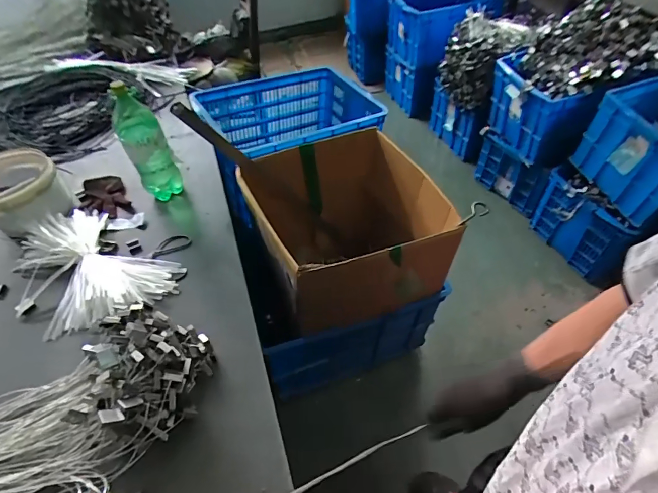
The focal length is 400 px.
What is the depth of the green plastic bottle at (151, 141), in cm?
104.4
